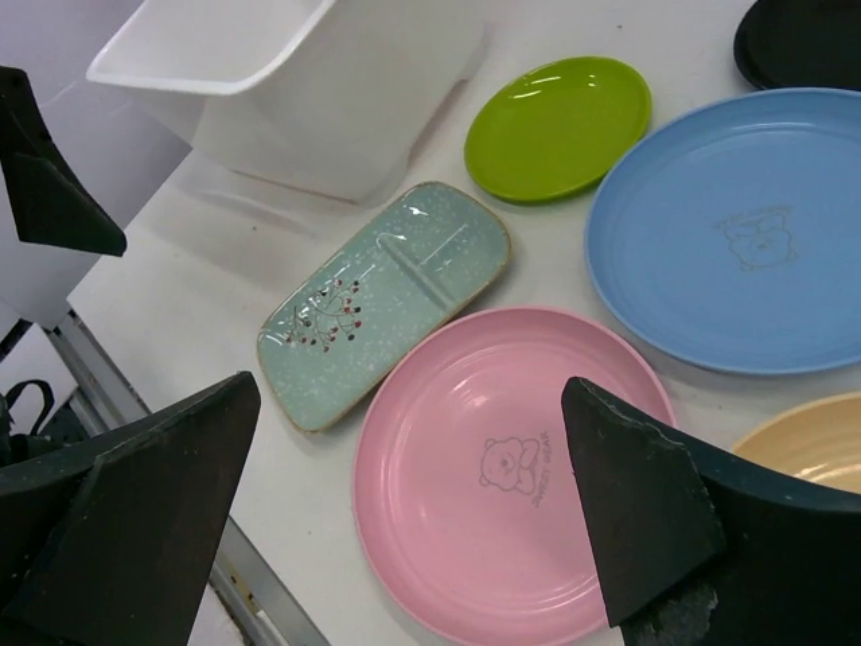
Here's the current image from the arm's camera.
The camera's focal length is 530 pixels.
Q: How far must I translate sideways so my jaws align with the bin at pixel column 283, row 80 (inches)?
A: left: 3.8 inches
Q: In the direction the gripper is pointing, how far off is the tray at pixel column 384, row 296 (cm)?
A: 21.5 centimetres
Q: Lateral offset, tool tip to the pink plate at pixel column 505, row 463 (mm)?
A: right: 52 millimetres
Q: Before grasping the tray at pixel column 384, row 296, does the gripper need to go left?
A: yes
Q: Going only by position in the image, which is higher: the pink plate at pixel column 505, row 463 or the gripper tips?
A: the gripper tips
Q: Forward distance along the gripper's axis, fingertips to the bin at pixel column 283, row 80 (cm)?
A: 27.4 centimetres
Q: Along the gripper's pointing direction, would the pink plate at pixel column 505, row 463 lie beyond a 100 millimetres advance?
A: no
